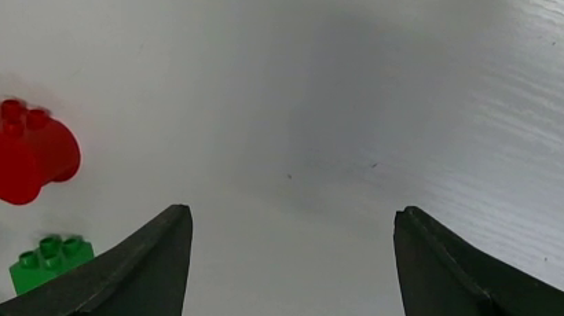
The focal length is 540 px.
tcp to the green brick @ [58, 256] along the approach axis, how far 69 millimetres
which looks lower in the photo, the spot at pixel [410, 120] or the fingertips the fingertips
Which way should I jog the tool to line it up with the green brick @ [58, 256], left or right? left
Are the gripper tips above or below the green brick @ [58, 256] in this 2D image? above
